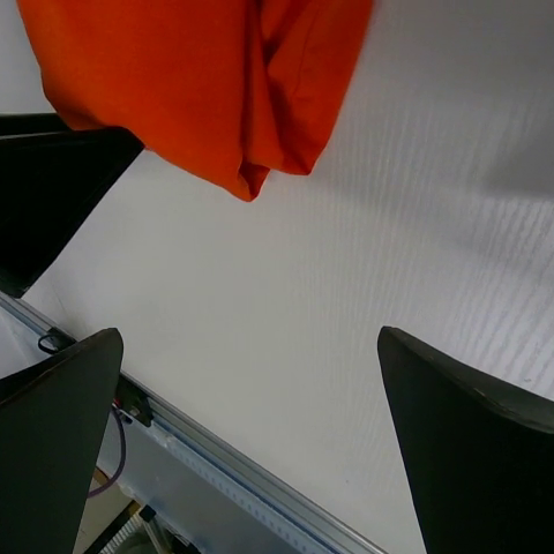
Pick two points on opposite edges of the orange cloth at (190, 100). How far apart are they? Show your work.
True span ≈ 12.8 cm
Endpoints: (50, 100), (342, 100)
Span in pixels = 342 − 50 = 292 px
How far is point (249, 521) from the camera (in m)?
0.56
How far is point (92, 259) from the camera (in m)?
0.42
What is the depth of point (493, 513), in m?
0.08
